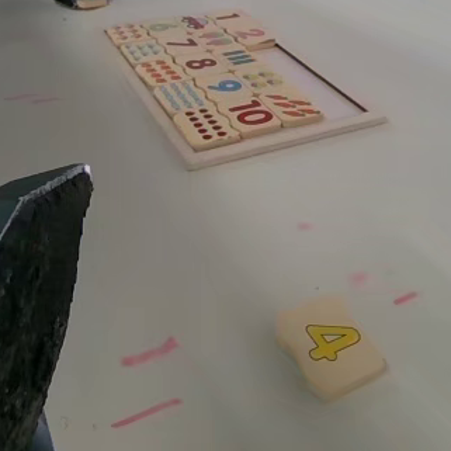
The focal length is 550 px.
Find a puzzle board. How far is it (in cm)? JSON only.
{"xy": [231, 94], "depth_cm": 34.0}
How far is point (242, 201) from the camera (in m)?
0.262
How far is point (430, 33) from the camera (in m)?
0.449
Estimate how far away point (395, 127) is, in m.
0.324
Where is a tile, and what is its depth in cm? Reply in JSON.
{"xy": [321, 336], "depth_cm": 19.8}
